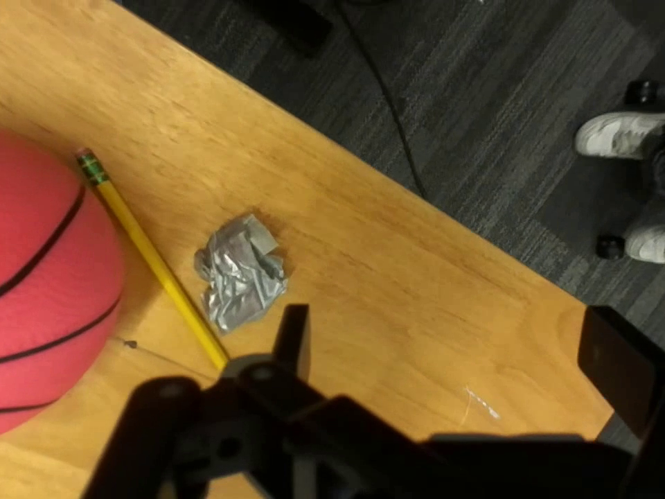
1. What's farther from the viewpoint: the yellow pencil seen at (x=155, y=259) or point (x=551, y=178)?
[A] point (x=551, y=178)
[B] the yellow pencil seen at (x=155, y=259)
[A] point (x=551, y=178)
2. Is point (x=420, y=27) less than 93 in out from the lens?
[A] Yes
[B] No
[A] Yes
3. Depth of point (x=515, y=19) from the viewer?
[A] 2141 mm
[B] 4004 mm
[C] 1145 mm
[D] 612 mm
[C] 1145 mm
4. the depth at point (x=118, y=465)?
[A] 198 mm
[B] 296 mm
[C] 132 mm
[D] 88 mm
[D] 88 mm
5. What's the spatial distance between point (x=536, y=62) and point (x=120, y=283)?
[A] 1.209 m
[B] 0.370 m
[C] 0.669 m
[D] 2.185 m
[A] 1.209 m
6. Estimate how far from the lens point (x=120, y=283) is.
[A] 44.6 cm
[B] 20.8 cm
[B] 20.8 cm
